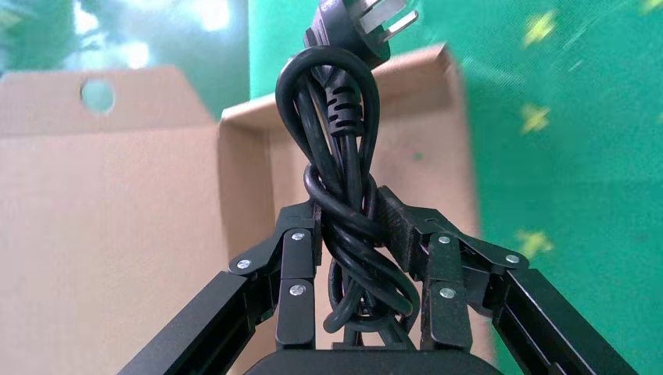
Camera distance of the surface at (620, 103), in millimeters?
171
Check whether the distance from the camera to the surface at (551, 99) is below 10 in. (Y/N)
Y
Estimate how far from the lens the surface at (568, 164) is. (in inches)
7.2
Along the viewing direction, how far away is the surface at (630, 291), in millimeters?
171
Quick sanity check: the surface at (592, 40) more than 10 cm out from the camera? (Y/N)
Y
